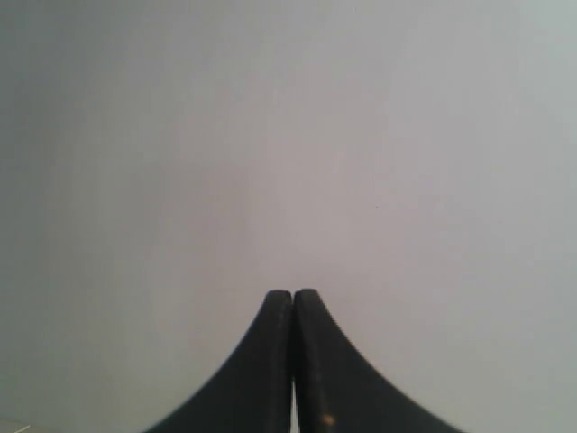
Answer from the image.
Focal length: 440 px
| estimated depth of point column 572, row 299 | 0.68 meters |
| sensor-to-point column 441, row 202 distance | 0.73 meters |
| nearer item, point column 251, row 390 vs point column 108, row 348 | point column 251, row 390 |
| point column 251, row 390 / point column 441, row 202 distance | 0.71 meters |
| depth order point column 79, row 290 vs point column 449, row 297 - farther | point column 79, row 290 |
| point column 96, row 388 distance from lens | 0.99 meters |
